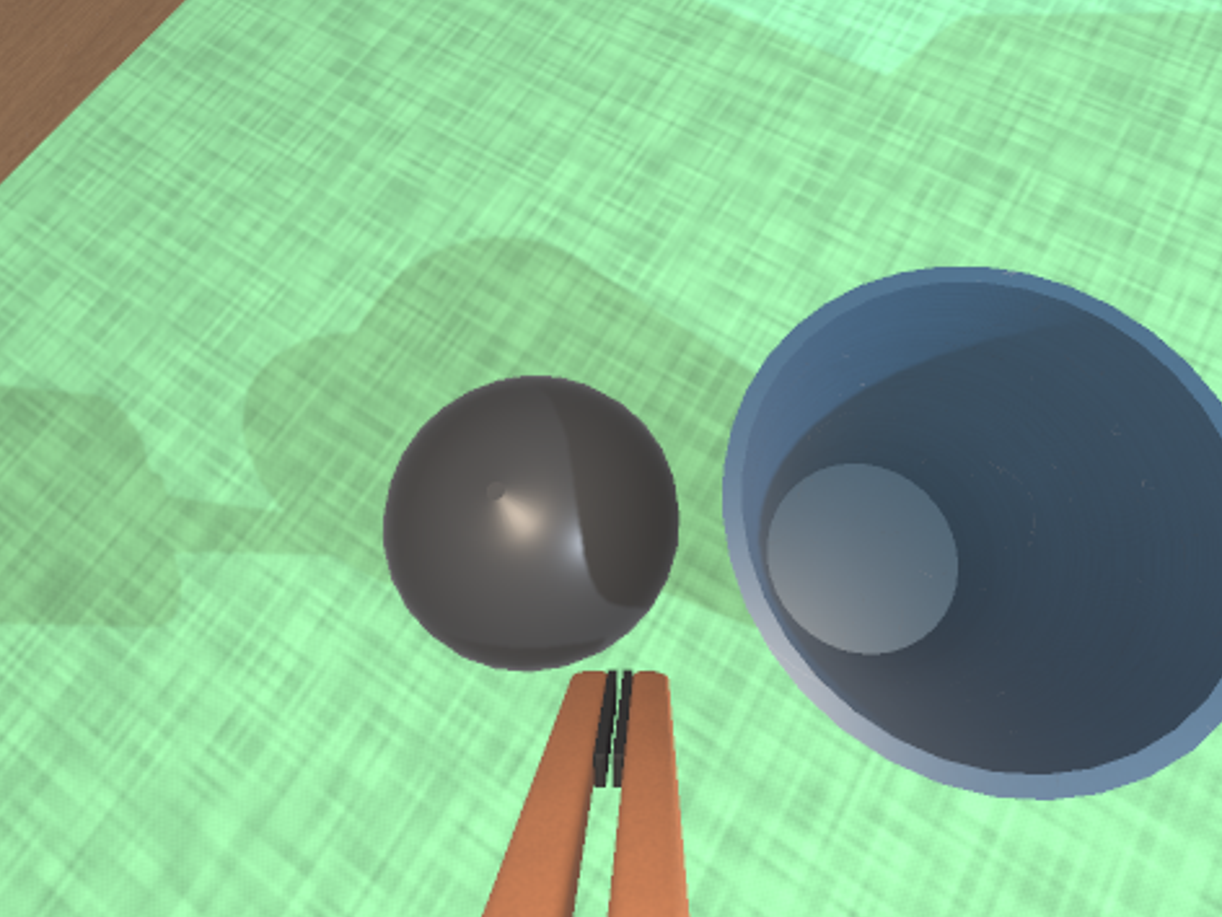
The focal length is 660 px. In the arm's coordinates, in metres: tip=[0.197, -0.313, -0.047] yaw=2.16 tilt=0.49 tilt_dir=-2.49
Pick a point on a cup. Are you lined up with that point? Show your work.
Cup: at (1000, 532)
Going straight down, the gripper lands at: (641, 666)
Gap right in the picture ≈ 0.086 m
Gap up in the picture ≈ 0.032 m
Picture right, in the arm's axes = (cos(yaw), sin(yaw)) = (cos(2.16), sin(2.16)) = (-0.556, 0.831)
Picture up, in the arm's axes = (-sin(yaw), cos(yaw)) = (-0.831, -0.556)
Move = gap right × picture right + gap up × picture up = 0.086 × (-0.556, 0.831) + 0.032 × (-0.831, -0.556) = (-0.074, 0.054) m
New position = tip + move = (0.197, -0.313) + (-0.074, 0.054) = (0.123, -0.259) m
Length of the move = √((-0.074)² + 0.054²) = 0.092 m
Lined up (within 0.02 m)? 0.092 ≥ 0.02, so no
